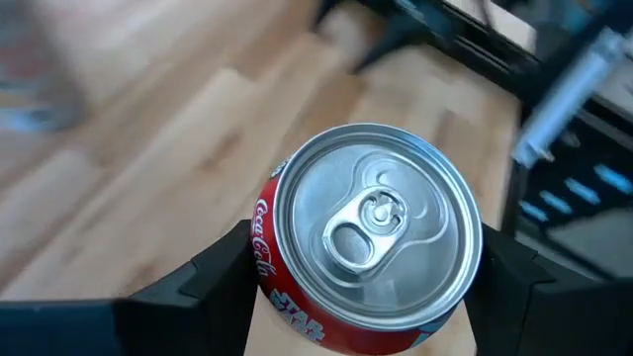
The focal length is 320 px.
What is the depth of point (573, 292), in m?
0.055
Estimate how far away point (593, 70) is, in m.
0.344
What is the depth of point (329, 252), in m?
0.080
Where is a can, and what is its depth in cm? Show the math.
Pixel: (366, 228)
Edges: (286, 320), (446, 159)
Apparent span = √((446 − 286)² + (320 − 159)²) = 227 px
Physical span ≈ 6.4 cm
Distance = focal length × physical span ÷ apparent span = 320 × 6.4 ÷ 227 = 9.0 cm
